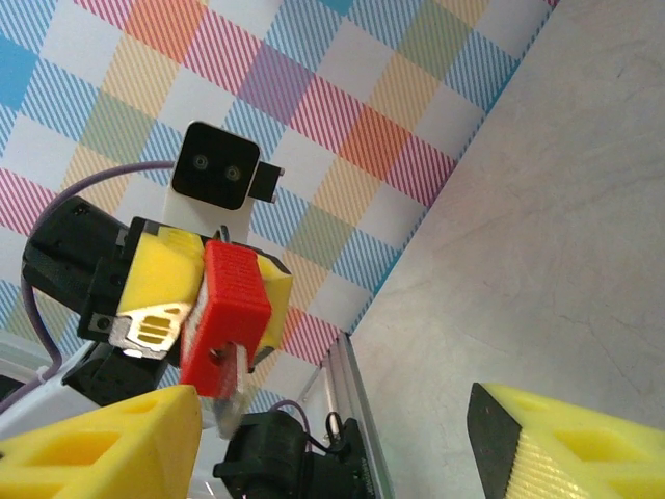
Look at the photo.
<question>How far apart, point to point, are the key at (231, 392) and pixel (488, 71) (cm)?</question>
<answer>66.3 centimeters</answer>
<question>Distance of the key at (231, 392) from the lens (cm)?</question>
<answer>11.8 centimeters</answer>
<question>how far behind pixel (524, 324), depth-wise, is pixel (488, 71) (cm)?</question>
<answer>28.7 centimeters</answer>
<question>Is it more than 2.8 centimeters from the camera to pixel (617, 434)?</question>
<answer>yes</answer>
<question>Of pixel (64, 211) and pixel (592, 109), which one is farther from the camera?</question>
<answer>pixel (592, 109)</answer>
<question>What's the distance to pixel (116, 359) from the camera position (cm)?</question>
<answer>28.9 centimeters</answer>
